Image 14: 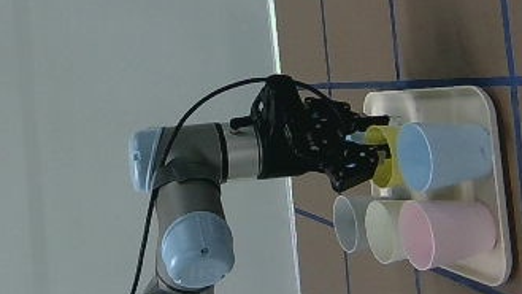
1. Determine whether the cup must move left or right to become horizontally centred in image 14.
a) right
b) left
b
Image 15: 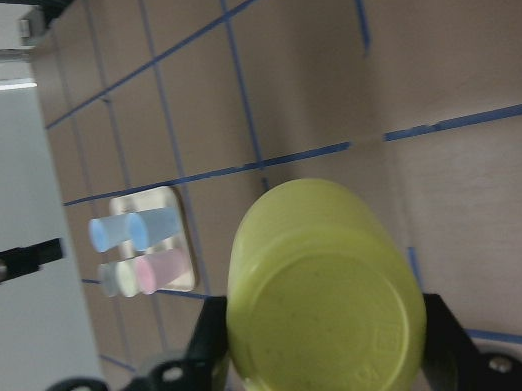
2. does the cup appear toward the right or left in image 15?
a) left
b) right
a
